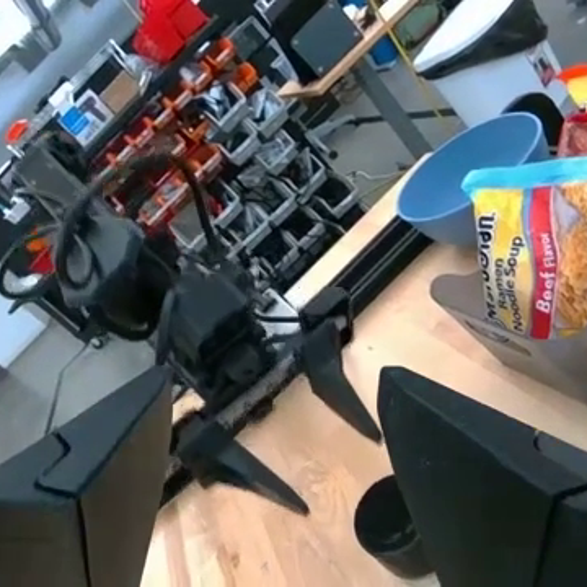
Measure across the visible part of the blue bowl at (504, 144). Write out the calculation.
Actual span ~ 15.1 cm
Opposite edges: (424, 233), (523, 112)
Span in the image = sqrt((523 - 424)**2 + (233 - 112)**2) = 156 px
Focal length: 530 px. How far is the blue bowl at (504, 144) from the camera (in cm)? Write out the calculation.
Distance from the camera = focal length * actual span / span in the image = 530 * 15.1 / 156 = 51.3 cm
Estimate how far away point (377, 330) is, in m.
0.565
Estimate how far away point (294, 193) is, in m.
2.224
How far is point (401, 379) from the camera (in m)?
0.098
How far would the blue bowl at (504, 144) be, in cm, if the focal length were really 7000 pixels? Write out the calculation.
Distance from the camera = focal length * actual span / span in the image = 7000 * 15.1 / 156 = 677.6 cm
